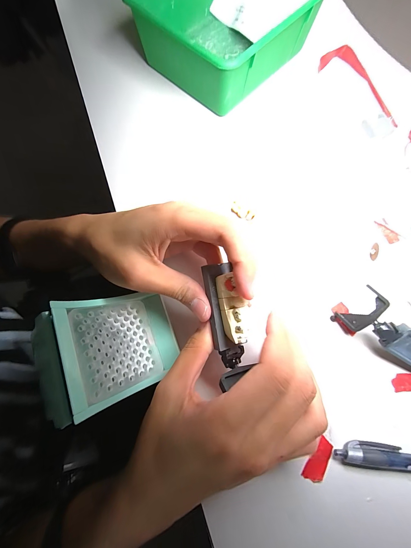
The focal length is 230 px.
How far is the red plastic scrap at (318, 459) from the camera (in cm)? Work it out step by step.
Edges: (324, 435), (305, 479)
Real size ≈ 3.8 cm
Size in pixels = sqrt((324 - 305)^2 + (479 - 435)^2) = 48 px
Depth = focal length * real size / size in pixels = 230 * 3.8 / 48 = 18.2 cm
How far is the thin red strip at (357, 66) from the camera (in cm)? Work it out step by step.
Edges: (318, 68), (397, 125)
Real size ≈ 12.0 cm
Size in pixels = sqrt((397 - 318)^2 + (125 - 68)^2) = 97 px
Depth = focal length * real size / size in pixels = 230 * 12.0 / 97 = 28.5 cm
